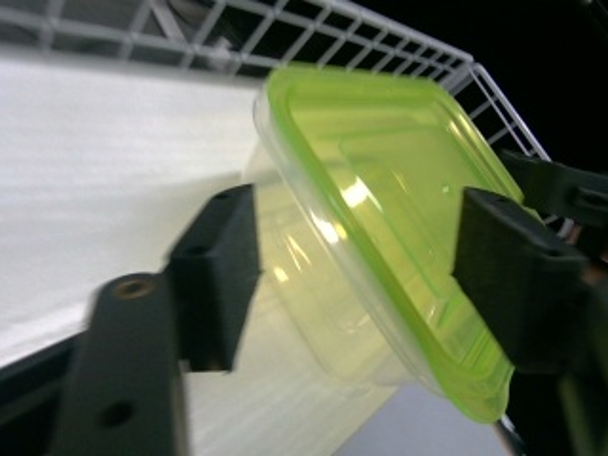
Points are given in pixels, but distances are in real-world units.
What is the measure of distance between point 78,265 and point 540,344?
0.966ft

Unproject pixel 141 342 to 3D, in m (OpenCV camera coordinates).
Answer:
(-0.026, 0.019, 0.069)

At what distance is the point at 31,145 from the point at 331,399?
0.323 m

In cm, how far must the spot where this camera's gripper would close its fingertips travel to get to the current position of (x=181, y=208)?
28.2

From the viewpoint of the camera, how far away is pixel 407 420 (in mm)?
427

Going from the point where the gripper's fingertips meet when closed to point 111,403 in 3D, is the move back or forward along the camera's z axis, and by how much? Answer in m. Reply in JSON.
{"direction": "back", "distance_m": 0.049}

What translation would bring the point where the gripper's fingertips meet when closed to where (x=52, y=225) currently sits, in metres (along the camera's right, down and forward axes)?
(-0.185, 0.003, 0.187)

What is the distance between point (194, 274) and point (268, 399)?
0.941 feet

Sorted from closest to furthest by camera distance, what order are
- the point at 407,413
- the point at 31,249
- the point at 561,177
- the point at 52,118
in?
the point at 561,177, the point at 31,249, the point at 52,118, the point at 407,413

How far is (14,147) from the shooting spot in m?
0.305

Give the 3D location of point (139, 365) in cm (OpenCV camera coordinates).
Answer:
(-2.5, 2.1, 6.4)

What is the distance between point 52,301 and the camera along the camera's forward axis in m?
0.275

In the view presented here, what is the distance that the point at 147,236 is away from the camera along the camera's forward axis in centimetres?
33.3

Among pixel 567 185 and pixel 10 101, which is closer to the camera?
pixel 567 185

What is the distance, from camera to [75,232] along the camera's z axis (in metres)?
0.301

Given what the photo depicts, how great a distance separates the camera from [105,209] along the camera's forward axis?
0.321 m

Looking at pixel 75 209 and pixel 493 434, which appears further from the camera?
pixel 493 434

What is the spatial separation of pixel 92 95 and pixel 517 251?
0.379m

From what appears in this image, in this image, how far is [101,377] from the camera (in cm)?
6.2

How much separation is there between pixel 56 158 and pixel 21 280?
0.098m

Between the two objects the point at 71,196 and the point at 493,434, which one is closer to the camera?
the point at 71,196

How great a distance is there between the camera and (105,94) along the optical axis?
37.2 centimetres

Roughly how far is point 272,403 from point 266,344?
0.049 meters

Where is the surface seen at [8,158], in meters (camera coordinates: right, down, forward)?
(-0.205, -0.048, 0.300)

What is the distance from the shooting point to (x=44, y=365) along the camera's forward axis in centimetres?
8.2

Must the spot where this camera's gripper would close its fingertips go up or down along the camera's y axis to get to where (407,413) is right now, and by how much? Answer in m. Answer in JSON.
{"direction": "down", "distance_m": 0.203}

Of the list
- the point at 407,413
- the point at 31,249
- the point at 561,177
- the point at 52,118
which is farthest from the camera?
the point at 407,413
